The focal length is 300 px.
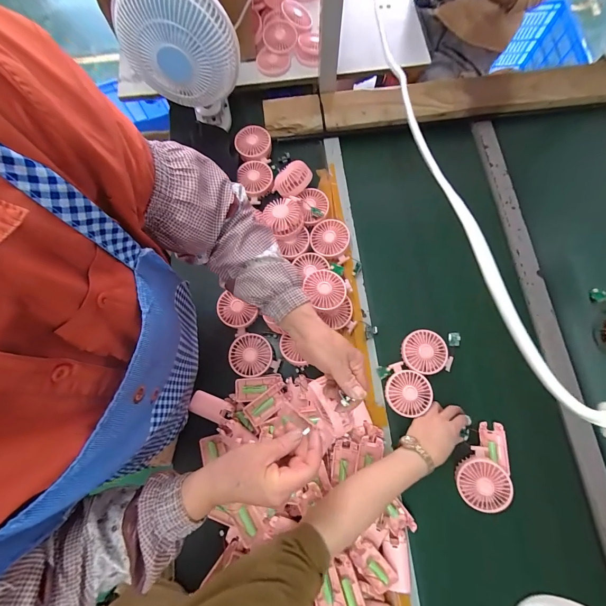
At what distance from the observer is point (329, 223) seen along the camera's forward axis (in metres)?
0.686

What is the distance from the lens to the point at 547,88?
790mm

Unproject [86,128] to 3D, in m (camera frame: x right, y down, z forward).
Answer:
(-0.146, -0.118, 0.201)

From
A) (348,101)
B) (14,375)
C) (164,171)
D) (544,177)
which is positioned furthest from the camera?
(544,177)

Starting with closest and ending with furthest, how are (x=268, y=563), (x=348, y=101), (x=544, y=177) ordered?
(x=268, y=563)
(x=348, y=101)
(x=544, y=177)

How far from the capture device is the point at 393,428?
23.83 inches

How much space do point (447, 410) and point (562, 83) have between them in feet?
2.977

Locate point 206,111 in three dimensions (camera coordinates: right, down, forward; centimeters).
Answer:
(-23.8, -47.2, 73.8)

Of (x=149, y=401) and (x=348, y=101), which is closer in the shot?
(x=149, y=401)

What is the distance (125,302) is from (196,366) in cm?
27.9

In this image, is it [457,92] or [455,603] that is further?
[457,92]

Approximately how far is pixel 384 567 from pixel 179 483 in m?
0.436

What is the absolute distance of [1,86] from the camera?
16.3 centimetres

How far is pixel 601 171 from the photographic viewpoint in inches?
32.54

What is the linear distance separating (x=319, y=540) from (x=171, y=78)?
2.693ft

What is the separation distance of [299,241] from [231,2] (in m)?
0.509

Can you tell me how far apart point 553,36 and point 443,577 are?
7.877 feet

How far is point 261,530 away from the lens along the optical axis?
0.524 m

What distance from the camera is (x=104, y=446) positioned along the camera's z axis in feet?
0.789

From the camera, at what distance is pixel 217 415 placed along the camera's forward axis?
1.964 ft

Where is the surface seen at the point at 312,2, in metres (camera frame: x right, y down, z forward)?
(0.028, -0.844, 0.841)

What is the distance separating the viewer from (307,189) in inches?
27.94
